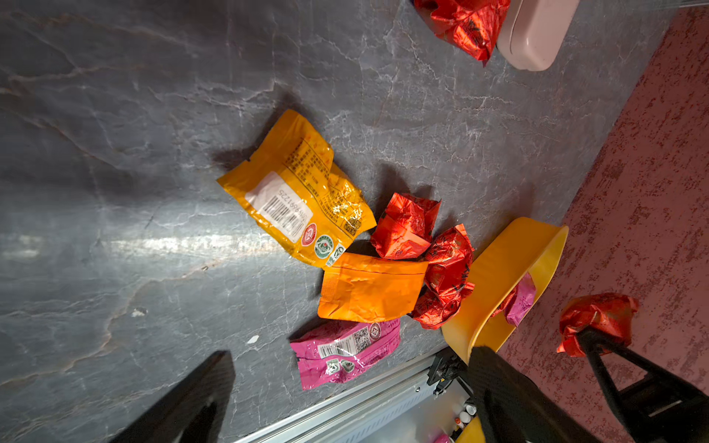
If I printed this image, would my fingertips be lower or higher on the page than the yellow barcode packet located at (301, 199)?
lower
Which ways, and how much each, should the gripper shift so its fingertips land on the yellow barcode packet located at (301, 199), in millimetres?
27 mm to the left / 36 mm up / 63 mm forward
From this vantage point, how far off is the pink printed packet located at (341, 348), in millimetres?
216 mm
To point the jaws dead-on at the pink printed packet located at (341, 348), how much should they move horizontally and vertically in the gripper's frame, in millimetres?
9 mm to the left / 103 mm down
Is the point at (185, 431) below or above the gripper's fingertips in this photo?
below
